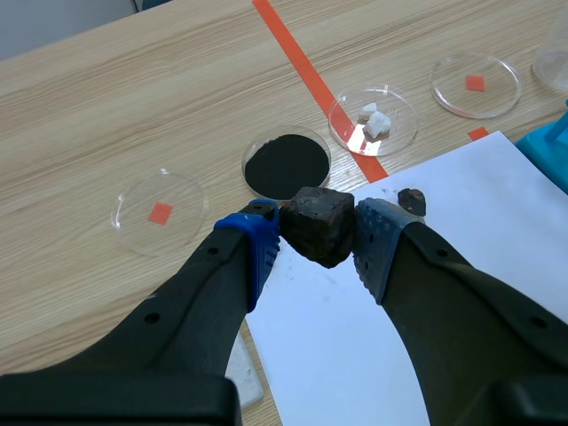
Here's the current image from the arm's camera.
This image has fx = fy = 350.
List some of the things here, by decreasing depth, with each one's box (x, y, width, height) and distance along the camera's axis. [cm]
1. petri dish: [430, 54, 92, 65]; 37.4 cm
2. petri dish: [328, 85, 89, 71]; 36.5 cm
3. white chunk: [359, 103, 19, 18]; 35.8 cm
4. black powder: [245, 134, 85, 66]; 34.9 cm
5. orange tape: [469, 127, 20, 14]; 34.9 cm
6. white chunk: [363, 111, 28, 27]; 34.8 cm
7. orange tape: [253, 0, 135, 183]; 34.2 cm
8. orange tape: [148, 202, 24, 23]; 34.0 cm
9. petri dish: [113, 169, 94, 87]; 34.0 cm
10. blue plastic object: [517, 112, 51, 82]; 31.6 cm
11. white paper sheet: [248, 133, 320, 293]; 27.1 cm
12. blue plastic object: [214, 199, 66, 113]; 13.1 cm

